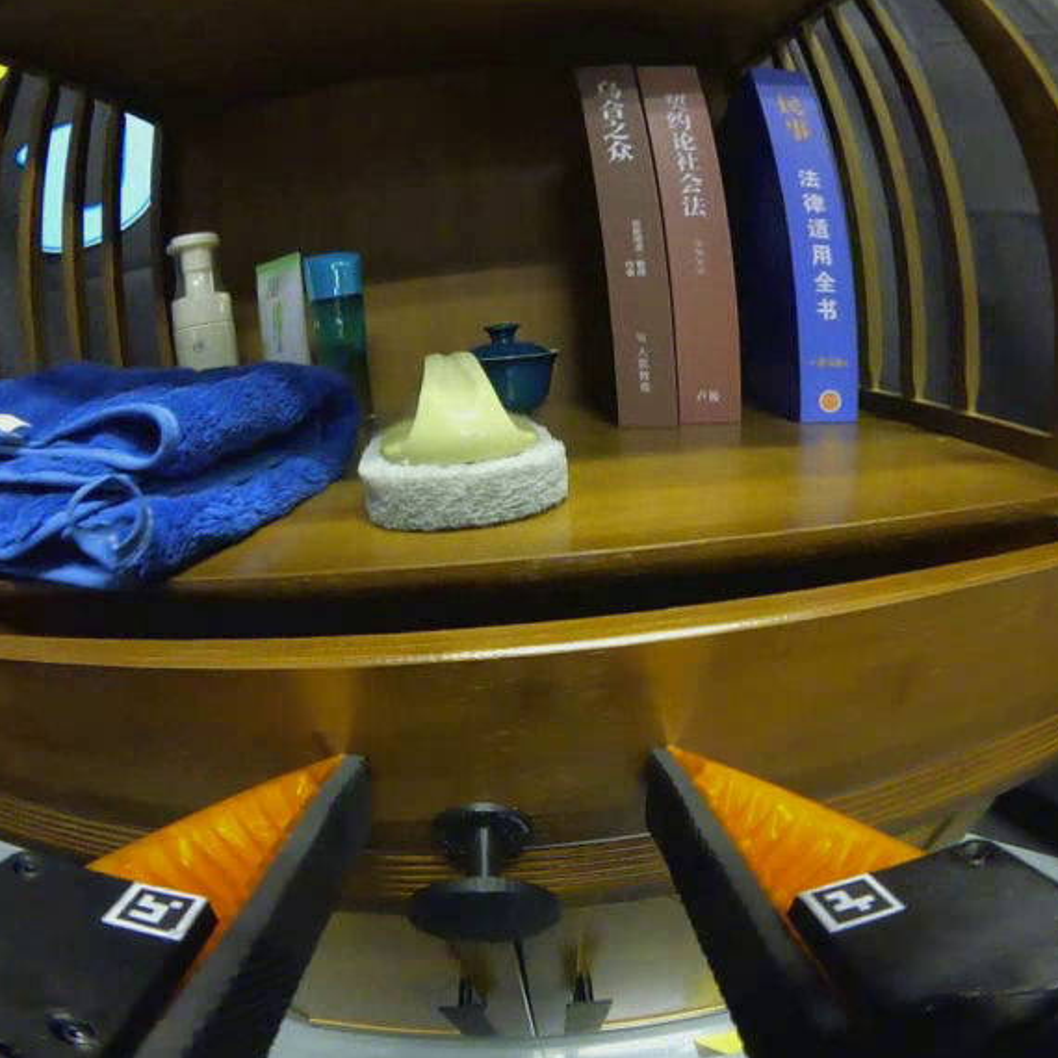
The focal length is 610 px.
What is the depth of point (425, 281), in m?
0.464
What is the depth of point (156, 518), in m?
0.161
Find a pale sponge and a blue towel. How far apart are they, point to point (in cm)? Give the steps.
Pale sponge: pixel (427, 496), depth ~ 18.7 cm
Blue towel: pixel (164, 459), depth ~ 17.3 cm
Difference in the image plane ~ 8.7 cm
Depth difference = 18.7 - 17.3 = 1.4 cm
Total distance = sqrt(difference in the image plane**2 + depth difference**2) = sqrt(8.7**2 + 1.4**2) = 8.8 cm
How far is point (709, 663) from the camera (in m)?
0.124
